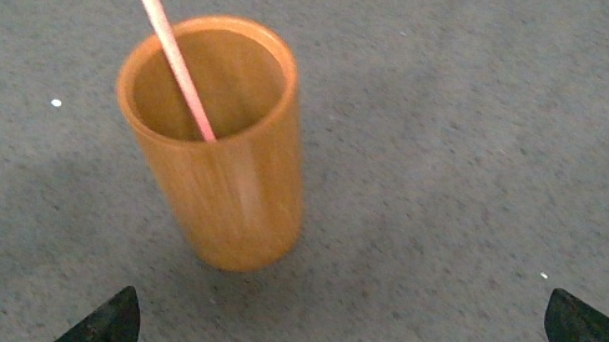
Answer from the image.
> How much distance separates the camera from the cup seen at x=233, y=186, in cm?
Maybe 21.6 cm.
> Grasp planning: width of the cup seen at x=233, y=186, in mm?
I'd put it at 70 mm.
